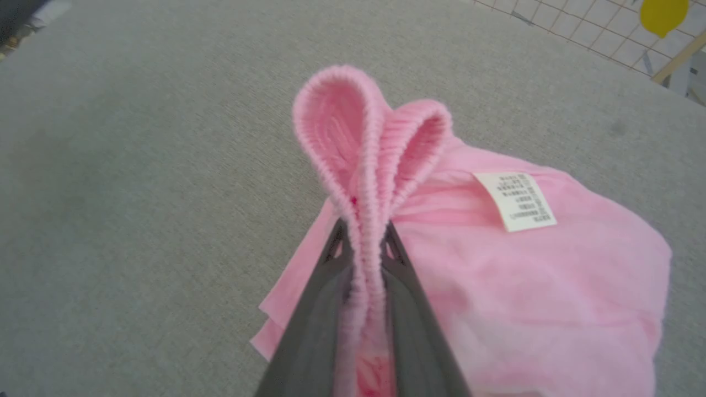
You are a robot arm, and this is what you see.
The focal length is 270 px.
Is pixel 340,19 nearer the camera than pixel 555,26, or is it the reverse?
pixel 340,19
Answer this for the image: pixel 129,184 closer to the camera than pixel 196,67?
yes
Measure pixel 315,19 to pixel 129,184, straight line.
about 202 mm
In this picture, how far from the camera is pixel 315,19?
about 242 mm
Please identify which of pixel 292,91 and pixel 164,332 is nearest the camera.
pixel 164,332
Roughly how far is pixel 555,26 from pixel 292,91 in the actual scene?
about 727 mm
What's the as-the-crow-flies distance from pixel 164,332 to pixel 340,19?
about 270 mm
